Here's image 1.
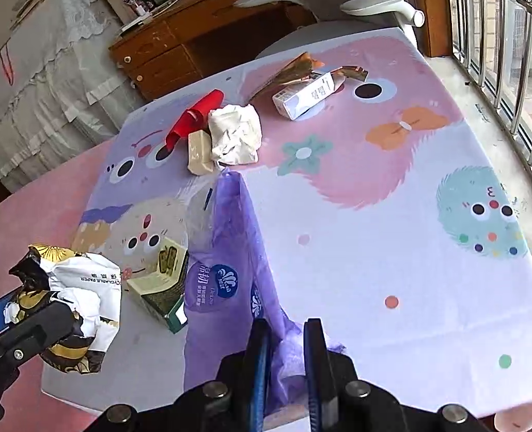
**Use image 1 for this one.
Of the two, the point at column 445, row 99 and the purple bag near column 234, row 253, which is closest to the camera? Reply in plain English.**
Weighing the point at column 445, row 99 against the purple bag near column 234, row 253 for camera distance, the nearer is the purple bag near column 234, row 253.

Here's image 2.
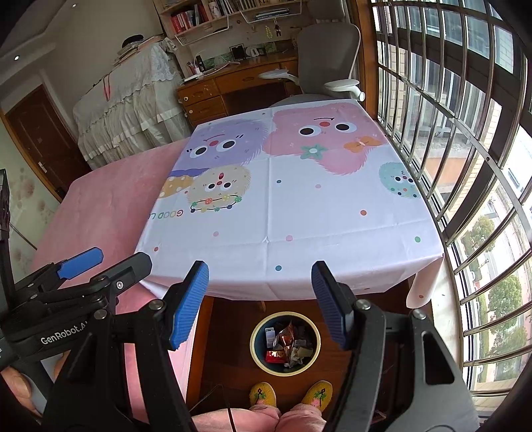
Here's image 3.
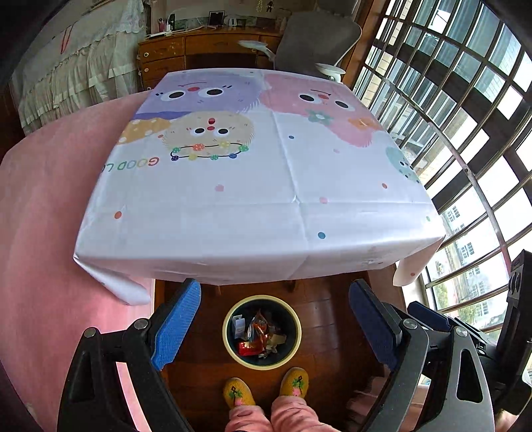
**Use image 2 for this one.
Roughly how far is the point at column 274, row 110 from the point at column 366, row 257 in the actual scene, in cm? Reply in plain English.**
Measured in 3D, the distance from the point at column 274, row 110 to the point at column 366, row 257 is 66.1 cm.

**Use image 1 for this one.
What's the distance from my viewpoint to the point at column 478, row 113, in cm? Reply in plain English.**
The picture puts the point at column 478, row 113 at a depth of 78.5 cm.

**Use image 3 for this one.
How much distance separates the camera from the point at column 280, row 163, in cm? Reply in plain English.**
The estimated depth of the point at column 280, row 163 from the camera is 38.5 cm.

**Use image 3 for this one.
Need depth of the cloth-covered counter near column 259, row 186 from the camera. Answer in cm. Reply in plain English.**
From where the picture was taken, the cloth-covered counter near column 259, row 186 is about 35.3 cm away.

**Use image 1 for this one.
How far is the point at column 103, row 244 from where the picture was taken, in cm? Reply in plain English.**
The point at column 103, row 244 has a depth from the camera of 47.6 cm.

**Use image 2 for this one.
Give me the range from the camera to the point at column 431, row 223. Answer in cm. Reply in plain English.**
As far as I can tell, the point at column 431, row 223 is 31.1 cm from the camera.

